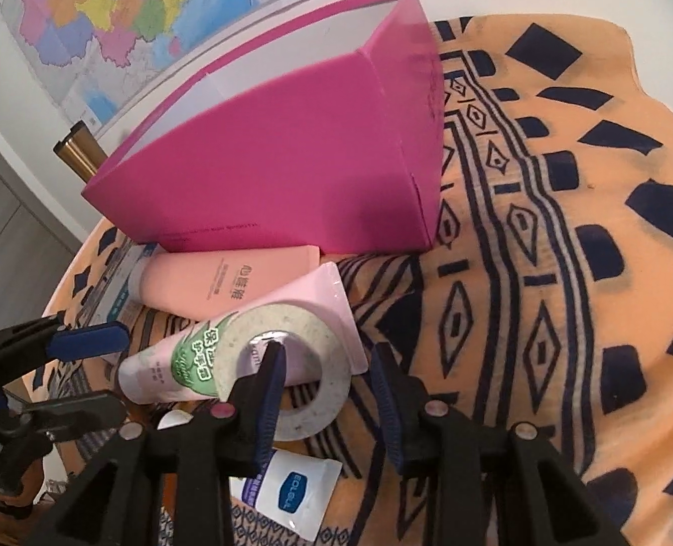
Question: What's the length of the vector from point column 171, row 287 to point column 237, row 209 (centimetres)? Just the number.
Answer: 7.8

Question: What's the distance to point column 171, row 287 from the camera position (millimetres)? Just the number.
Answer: 192

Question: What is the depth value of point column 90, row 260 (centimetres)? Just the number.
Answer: 38.9

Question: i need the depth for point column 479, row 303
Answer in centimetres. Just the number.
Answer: 12.5

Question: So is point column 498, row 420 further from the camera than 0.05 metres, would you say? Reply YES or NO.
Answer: YES

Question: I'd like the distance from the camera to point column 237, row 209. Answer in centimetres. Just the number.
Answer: 16.5

